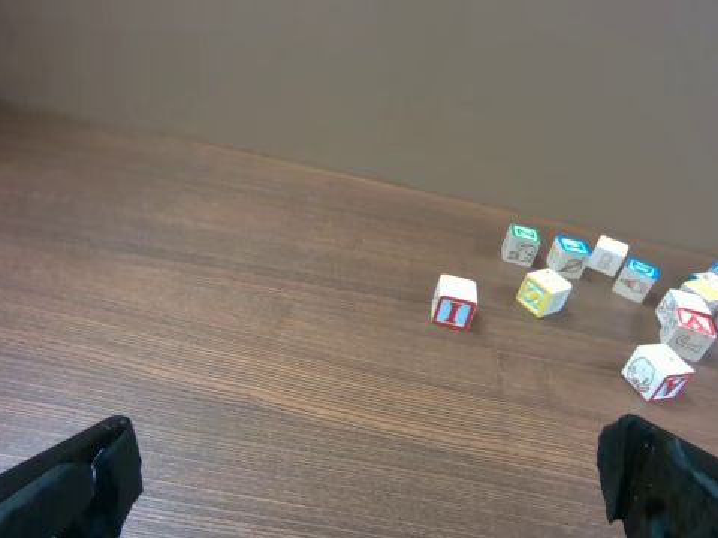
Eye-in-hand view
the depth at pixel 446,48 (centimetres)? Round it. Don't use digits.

Fifty-three centimetres

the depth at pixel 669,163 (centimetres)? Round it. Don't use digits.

Fifty-five centimetres

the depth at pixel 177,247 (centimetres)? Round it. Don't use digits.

Forty-two centimetres

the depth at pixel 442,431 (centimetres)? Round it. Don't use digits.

Thirty centimetres

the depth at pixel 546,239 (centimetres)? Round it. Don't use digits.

Fifty-six centimetres

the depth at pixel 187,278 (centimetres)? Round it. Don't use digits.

Thirty-nine centimetres

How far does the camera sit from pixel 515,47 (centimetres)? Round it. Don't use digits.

Fifty-two centimetres

